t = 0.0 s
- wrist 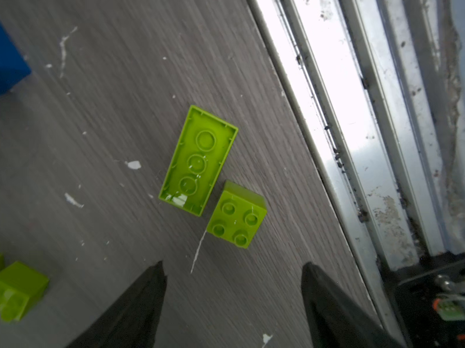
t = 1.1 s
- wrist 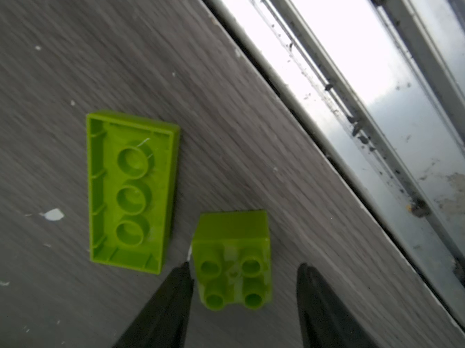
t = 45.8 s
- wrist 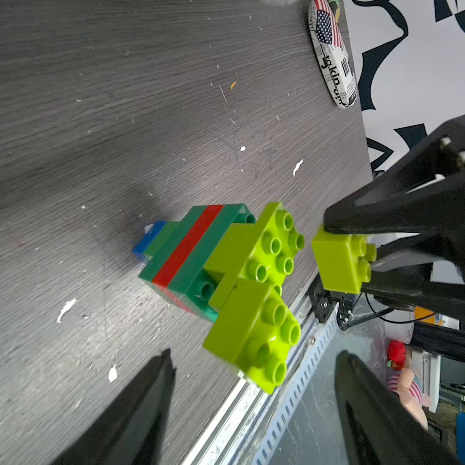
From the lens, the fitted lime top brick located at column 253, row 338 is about 3.8 inches away.
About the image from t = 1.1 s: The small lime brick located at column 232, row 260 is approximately 1.3 inches in width.
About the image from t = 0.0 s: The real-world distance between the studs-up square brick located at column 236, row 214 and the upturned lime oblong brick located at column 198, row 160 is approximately 1.7 inches.
